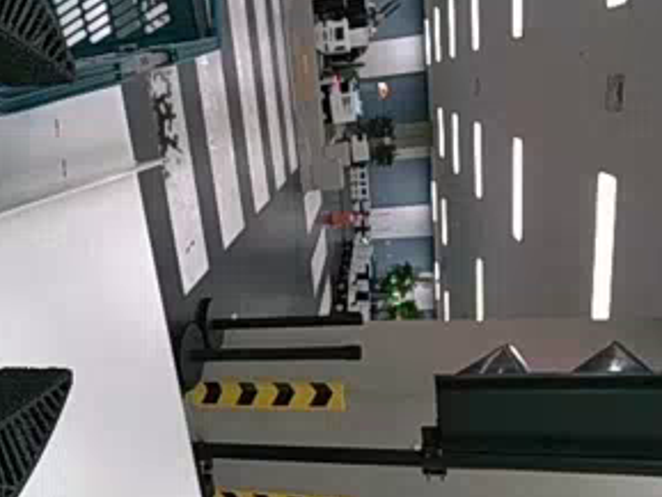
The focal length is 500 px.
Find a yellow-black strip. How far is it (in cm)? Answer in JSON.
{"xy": [237, 395], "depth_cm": 251.3}
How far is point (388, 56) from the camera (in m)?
12.359
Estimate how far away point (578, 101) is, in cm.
409.9
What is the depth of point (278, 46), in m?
5.621
